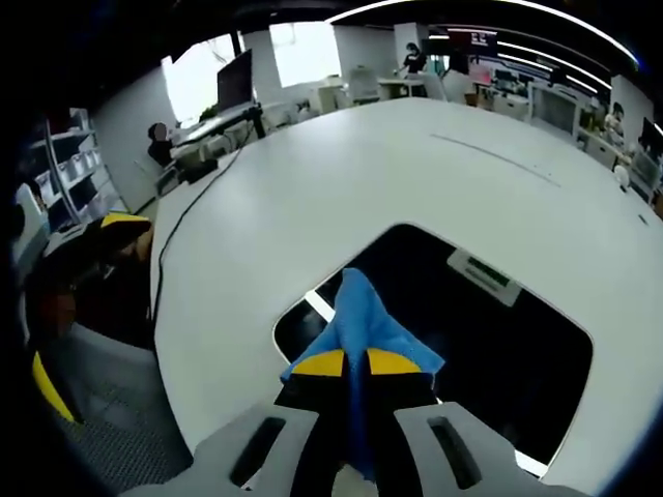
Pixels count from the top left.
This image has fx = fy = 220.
Of the pair the table at (342,175) and the spot at pixel (269,215), the one farther out is the table at (342,175).
Of the pair the spot at pixel (501,177) and the blue cloth at (365,311), the one farther out is the spot at pixel (501,177).
Of the pair the spot at pixel (293,111) and the spot at pixel (401,181), the one farther out is the spot at pixel (293,111).
Looking through the camera, the spot at pixel (235,364) is about 0.135 metres away.
